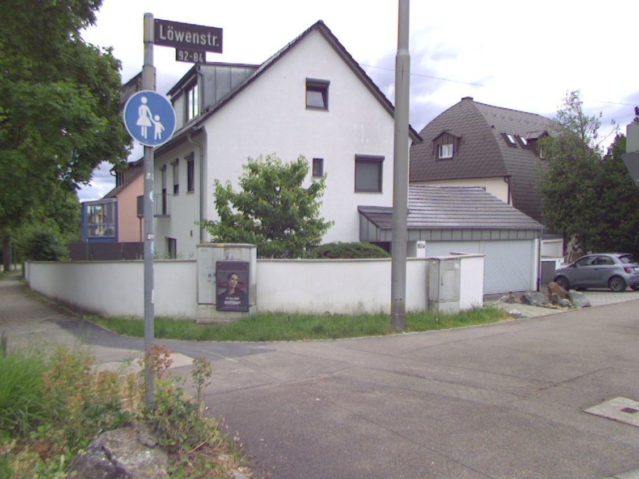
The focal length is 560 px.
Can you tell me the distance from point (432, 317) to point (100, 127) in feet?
30.2

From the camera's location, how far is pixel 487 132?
34404 millimetres

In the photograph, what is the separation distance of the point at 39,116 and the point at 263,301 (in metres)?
5.41

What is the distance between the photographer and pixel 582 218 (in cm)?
2923

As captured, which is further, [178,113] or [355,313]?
[355,313]

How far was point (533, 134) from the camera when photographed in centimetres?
3589

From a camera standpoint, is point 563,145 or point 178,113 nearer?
point 178,113

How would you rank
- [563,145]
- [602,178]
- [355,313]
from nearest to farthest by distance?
[355,313] → [602,178] → [563,145]

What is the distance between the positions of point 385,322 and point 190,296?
13.2 feet

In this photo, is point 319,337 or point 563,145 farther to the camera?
point 563,145

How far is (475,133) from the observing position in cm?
3512

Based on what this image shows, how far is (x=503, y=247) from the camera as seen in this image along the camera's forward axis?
22.9 metres

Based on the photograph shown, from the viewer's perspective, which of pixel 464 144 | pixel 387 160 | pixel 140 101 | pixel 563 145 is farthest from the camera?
pixel 464 144

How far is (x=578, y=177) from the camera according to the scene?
29.0m

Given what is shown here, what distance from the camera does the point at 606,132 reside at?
2996 cm

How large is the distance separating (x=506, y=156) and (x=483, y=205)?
33.5 ft

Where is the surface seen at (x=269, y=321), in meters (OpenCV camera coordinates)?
(-0.84, 1.33, 9.37)

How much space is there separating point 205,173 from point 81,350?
1061cm

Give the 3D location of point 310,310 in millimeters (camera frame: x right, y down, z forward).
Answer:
(-182, 1305, 10715)

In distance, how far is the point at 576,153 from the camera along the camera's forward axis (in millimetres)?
30167

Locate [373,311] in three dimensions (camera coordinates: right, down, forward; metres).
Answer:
(1.02, 1.33, 10.80)

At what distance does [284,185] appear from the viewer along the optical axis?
12744mm

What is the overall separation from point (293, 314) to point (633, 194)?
82.9 ft
